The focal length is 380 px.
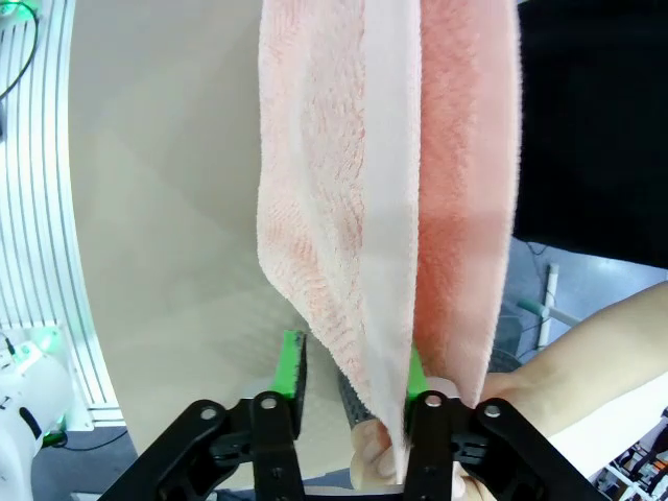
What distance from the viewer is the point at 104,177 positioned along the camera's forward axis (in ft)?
1.423

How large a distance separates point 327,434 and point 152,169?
507 millimetres

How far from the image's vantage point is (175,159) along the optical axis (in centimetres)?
45.6

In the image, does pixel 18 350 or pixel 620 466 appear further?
pixel 620 466

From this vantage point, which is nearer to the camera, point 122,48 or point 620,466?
point 122,48

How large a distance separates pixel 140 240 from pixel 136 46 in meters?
0.269

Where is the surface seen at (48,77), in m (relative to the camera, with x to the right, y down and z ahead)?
(-0.516, -0.321, 0.479)

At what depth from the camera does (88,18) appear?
0.371 meters

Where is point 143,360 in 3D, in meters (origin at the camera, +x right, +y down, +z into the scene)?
(-0.288, 0.155, 0.499)

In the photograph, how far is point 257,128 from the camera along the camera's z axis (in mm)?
476

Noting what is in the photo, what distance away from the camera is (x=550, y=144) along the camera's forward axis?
0.411 m

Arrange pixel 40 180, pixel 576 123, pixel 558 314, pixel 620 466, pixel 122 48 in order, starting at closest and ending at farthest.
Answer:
1. pixel 576 123
2. pixel 122 48
3. pixel 40 180
4. pixel 558 314
5. pixel 620 466

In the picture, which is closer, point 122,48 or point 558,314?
point 122,48

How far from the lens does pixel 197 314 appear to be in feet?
1.668

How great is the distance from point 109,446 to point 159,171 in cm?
167.3

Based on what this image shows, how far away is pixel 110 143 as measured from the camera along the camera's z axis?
16.77 inches

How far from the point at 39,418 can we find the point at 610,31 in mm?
992

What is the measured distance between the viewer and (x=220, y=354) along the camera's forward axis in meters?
0.529

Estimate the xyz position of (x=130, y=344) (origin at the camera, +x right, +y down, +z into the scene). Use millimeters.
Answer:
(-302, 130, 489)

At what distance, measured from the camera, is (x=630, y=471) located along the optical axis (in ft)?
7.547

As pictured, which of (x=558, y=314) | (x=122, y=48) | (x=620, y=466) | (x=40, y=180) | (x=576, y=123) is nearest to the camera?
(x=576, y=123)

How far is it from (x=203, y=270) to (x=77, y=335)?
344 millimetres

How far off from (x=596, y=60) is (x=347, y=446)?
70.6 centimetres
